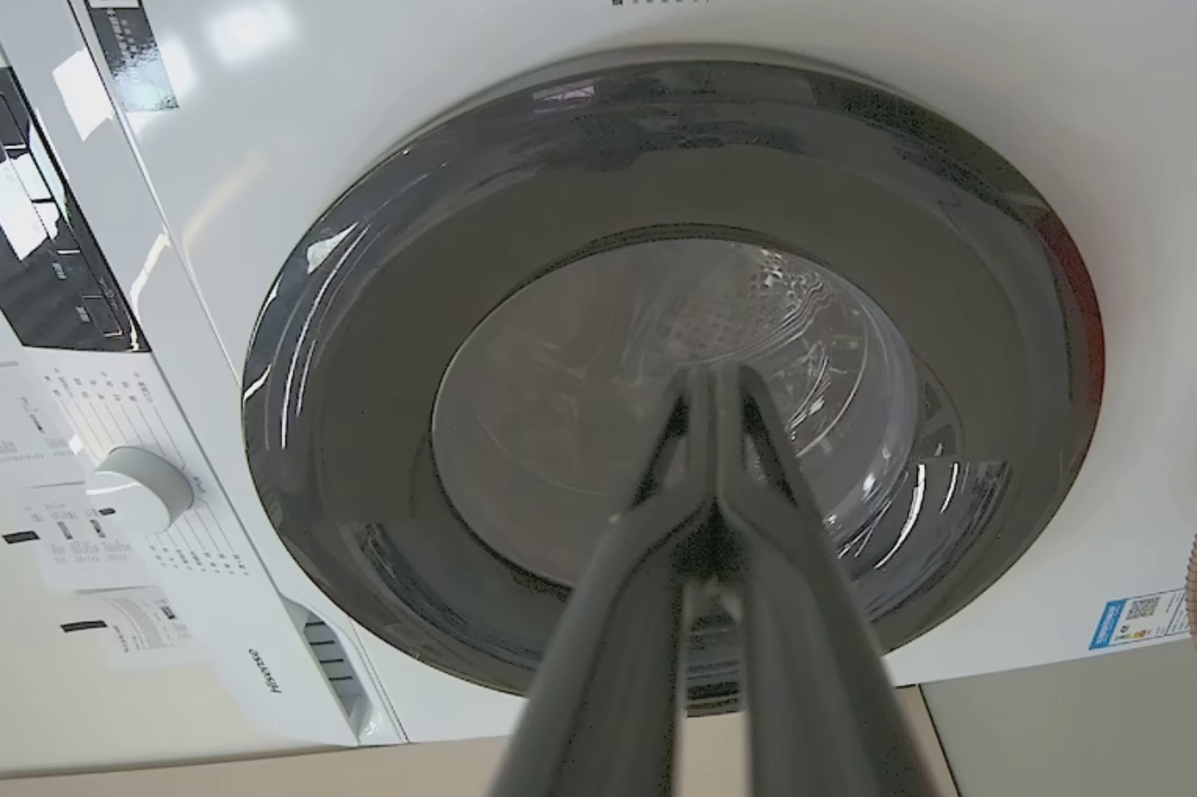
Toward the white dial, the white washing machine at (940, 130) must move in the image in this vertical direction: down.
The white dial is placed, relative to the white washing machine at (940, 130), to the left in this shot.
